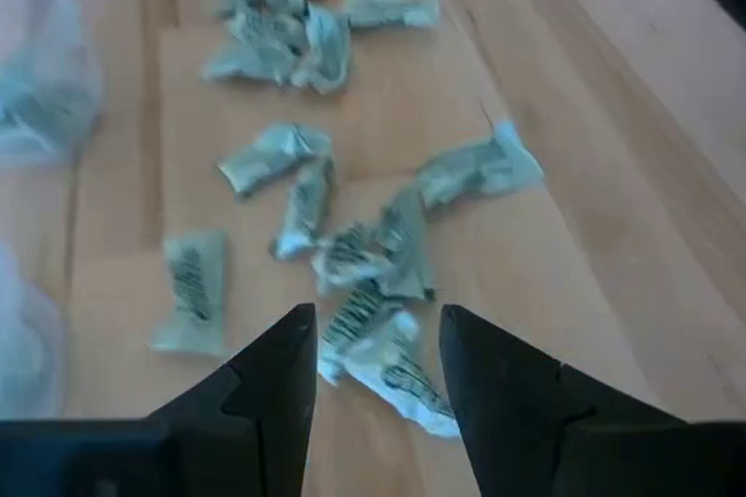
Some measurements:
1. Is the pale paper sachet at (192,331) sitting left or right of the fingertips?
left
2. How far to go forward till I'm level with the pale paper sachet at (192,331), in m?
around 0.062 m
